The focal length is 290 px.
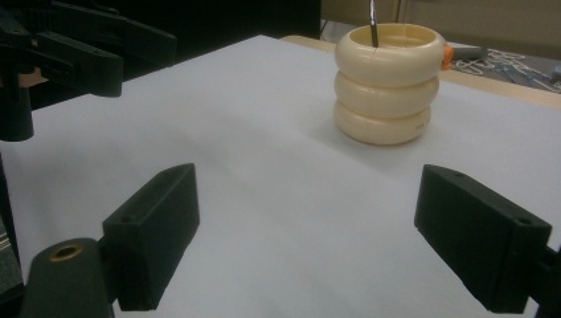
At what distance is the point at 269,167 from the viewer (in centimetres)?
28.7

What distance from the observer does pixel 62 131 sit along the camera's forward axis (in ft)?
1.223

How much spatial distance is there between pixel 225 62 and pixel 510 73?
1.947 metres

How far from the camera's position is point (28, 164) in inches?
12.61

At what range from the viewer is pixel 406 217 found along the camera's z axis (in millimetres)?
226

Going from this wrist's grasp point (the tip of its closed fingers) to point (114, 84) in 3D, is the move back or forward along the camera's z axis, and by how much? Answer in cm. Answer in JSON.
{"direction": "forward", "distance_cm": 3.9}

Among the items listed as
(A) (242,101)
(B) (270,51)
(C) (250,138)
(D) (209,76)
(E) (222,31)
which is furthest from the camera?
(E) (222,31)

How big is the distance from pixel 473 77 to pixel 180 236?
51.9 centimetres

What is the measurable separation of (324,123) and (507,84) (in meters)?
0.308

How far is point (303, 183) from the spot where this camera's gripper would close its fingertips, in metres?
0.155

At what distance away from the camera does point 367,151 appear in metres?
0.295

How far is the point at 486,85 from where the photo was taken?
1.400 ft

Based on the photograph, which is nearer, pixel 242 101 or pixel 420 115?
pixel 420 115

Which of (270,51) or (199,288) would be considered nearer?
(199,288)

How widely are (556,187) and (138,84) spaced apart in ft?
1.770

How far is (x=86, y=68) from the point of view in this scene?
0.481 feet

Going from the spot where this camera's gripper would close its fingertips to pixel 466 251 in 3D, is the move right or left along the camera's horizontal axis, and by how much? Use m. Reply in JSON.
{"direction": "right", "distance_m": 0.039}

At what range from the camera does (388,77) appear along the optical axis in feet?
0.808

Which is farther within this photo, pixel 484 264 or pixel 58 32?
pixel 58 32

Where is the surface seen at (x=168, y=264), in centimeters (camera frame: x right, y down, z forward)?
(-3.1, 2.9, 7.9)

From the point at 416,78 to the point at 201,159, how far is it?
220mm

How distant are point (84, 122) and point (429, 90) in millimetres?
421

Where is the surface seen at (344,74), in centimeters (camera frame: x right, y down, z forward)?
(6.3, -8.2, 28.0)

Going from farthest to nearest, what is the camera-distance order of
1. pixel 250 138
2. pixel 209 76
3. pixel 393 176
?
pixel 209 76 > pixel 250 138 > pixel 393 176

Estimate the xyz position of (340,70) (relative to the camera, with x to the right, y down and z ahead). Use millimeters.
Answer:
(60, -87, 283)

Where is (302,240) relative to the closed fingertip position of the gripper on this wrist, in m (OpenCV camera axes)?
(0.008, 0.055, 0.106)

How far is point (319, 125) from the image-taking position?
1.113ft
